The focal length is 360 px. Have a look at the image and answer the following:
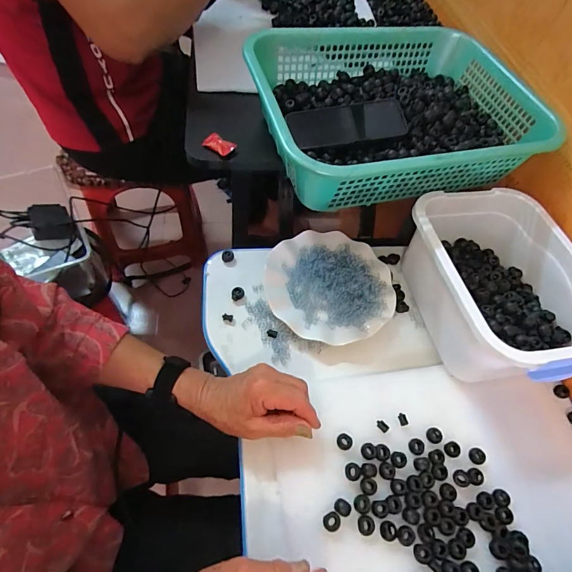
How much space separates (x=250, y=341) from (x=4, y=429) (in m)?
0.265

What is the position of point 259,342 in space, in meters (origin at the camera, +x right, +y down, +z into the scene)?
(-0.036, 0.075, 0.482)

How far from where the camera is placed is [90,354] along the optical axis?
388mm

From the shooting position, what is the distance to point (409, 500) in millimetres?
390

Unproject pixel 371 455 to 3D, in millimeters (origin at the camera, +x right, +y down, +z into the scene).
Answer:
(96, 191, 411)

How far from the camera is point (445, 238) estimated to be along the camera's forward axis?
1.854 feet

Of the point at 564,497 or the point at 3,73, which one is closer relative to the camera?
the point at 564,497

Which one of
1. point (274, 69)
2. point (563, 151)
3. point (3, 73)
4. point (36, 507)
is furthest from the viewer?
point (3, 73)

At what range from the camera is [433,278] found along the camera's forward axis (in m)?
0.499

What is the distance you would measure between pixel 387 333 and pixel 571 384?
25.1cm

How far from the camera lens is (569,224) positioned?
49.5cm

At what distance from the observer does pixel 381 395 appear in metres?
0.453

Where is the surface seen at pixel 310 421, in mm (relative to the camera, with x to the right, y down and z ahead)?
(27, 147, 397)

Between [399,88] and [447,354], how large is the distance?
15.38 inches

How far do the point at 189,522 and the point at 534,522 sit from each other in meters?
0.415

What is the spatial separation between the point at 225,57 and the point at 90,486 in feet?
2.753

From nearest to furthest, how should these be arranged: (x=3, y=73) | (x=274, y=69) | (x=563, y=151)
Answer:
(x=563, y=151)
(x=274, y=69)
(x=3, y=73)

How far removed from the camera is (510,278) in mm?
514

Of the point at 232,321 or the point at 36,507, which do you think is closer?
the point at 36,507

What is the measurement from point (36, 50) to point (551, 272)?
905 mm

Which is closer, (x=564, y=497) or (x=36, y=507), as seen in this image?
(x=36, y=507)

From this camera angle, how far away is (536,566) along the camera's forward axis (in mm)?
371

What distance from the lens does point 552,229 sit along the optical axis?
0.483 meters
